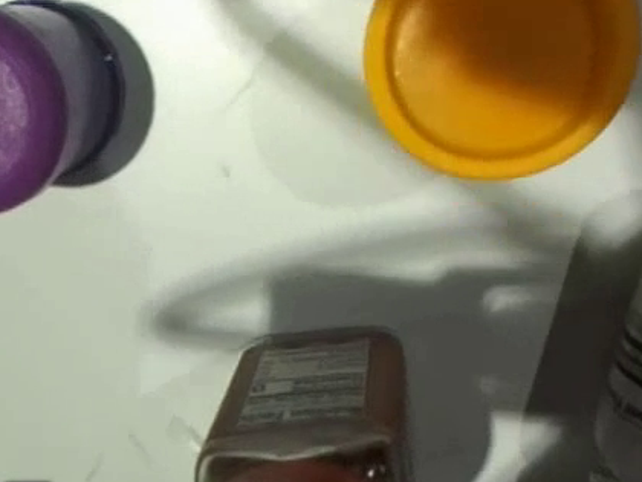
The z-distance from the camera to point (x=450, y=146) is twenty-four centimetres.
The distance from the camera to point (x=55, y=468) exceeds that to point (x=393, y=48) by nine centimetres.
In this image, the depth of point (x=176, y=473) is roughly thirty-two centimetres.
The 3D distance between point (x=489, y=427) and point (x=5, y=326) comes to fourteen centimetres.
